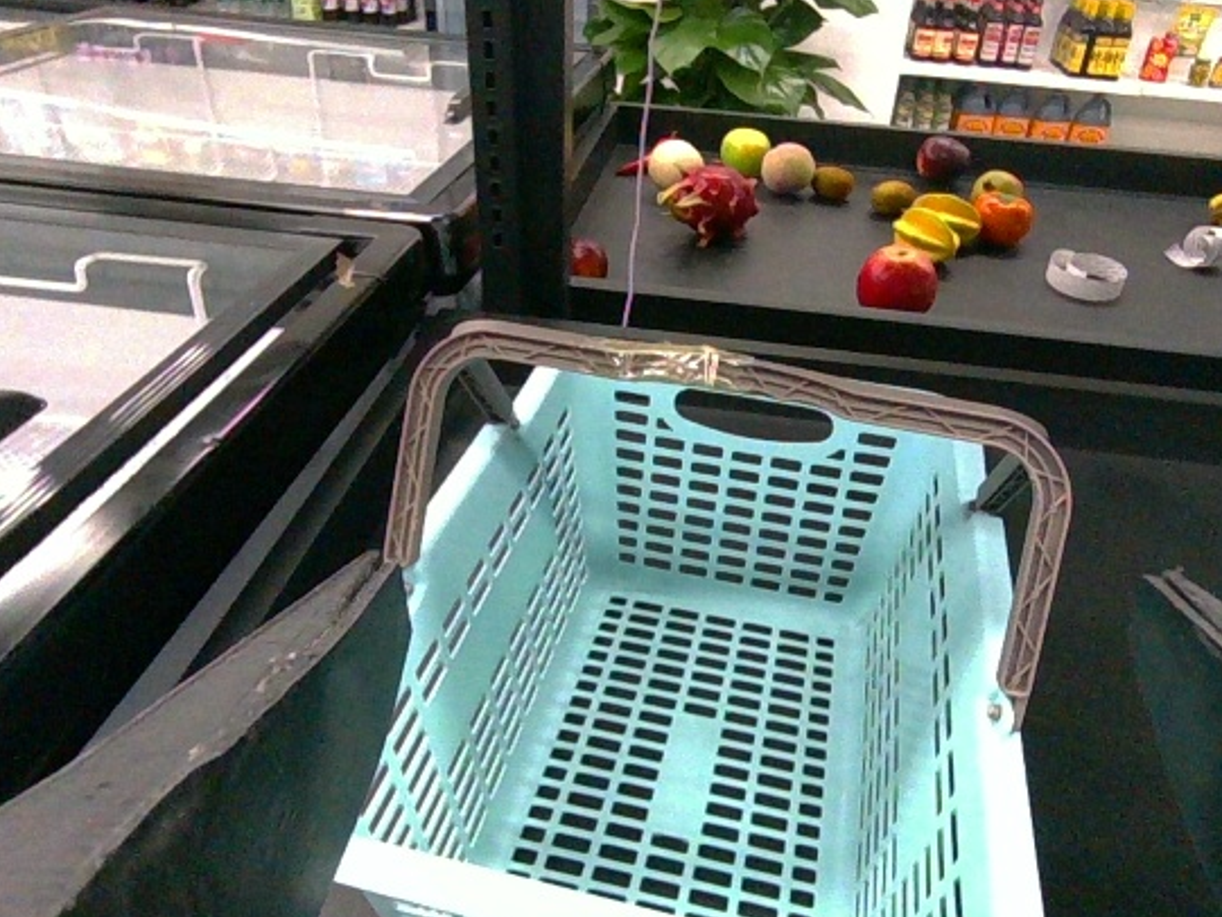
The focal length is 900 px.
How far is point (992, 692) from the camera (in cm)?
38.8
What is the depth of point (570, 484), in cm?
65.5
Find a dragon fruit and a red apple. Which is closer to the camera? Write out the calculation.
Dragon fruit: pixel (714, 202), depth ≈ 125.2 cm
Red apple: pixel (895, 276), depth ≈ 110.7 cm
Depths: 110.7 < 125.2
Closer: red apple
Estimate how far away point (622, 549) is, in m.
0.711
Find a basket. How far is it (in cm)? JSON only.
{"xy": [710, 717], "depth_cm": 61.6}
